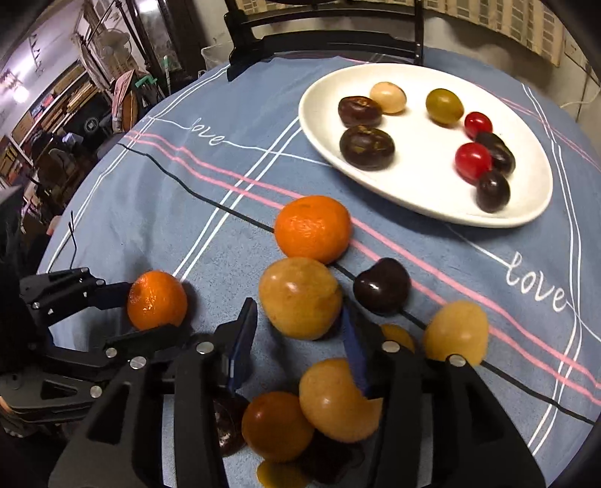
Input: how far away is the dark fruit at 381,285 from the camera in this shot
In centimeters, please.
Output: I'd estimate 11.3 centimeters.
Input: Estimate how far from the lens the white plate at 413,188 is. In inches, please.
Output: 6.0 inches.
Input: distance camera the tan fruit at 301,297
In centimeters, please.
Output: About 10.2 centimeters from the camera.
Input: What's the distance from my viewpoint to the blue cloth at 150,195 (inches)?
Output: Its depth is about 8.4 inches.
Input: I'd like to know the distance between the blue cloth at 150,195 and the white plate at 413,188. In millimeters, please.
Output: Estimated: 256 millimeters.
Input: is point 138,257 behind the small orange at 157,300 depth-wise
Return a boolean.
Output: true
